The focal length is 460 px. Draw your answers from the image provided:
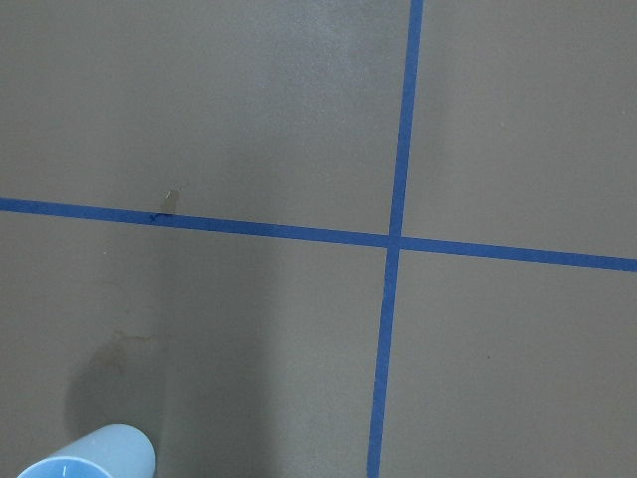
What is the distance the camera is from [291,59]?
1.203 ft

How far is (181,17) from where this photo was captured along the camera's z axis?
365 mm

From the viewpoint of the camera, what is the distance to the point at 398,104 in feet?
1.209

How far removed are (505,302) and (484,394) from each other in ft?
0.248

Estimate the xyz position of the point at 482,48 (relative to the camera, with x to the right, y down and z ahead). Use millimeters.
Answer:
(133, -153, 372)

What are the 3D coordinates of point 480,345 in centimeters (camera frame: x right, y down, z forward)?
(12.9, 8.6, 36.6)

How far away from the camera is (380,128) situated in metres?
0.367

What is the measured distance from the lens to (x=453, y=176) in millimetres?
368

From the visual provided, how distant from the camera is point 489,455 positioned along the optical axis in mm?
365

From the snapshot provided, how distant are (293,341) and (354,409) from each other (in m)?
0.073

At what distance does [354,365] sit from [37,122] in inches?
12.36

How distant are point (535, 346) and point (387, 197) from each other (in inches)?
6.62

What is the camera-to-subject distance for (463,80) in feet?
1.216

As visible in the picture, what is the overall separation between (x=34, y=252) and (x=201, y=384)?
0.545 feet

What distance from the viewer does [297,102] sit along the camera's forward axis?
1.200ft

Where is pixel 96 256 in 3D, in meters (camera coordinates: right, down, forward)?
(-0.174, 0.015, 0.358)

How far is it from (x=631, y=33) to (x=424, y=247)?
0.248 meters

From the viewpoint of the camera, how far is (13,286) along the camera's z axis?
0.355 meters
